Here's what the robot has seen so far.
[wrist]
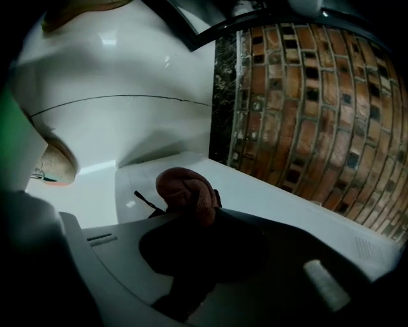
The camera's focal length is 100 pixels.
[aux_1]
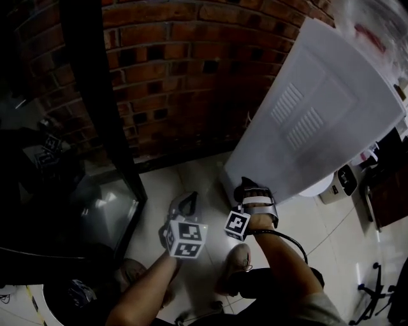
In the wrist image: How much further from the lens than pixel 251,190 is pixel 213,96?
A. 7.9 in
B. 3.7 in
A
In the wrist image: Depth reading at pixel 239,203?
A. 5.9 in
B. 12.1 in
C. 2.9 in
A
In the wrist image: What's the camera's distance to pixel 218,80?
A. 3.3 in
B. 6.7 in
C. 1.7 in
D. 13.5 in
D
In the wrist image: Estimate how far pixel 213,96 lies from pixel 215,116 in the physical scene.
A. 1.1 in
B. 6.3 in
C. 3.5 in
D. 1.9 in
C
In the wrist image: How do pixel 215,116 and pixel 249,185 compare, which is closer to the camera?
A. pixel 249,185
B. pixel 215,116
A
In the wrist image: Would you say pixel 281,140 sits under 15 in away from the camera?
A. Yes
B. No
A
